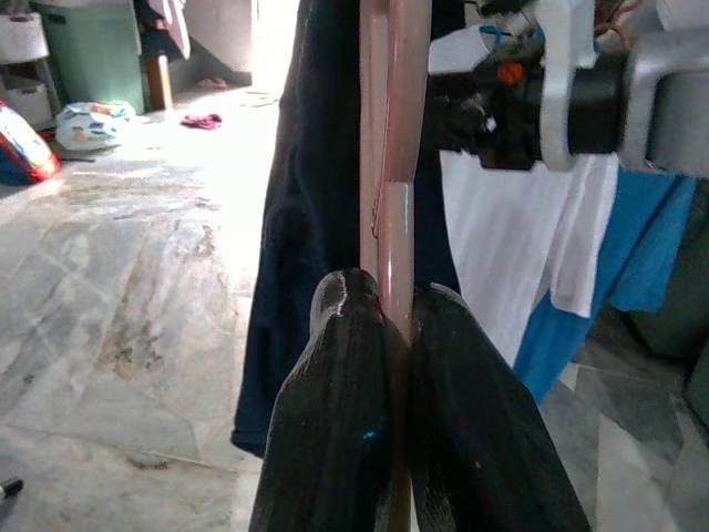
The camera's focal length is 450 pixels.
The estimated depth of point 45,338 from the camera is 110.2 centimeters.
Of point 224,499 and point 358,327, the more distant from the viewpoint is point 224,499.
From the viewpoint of this photo, point 568,155 is 24.5 centimeters away.
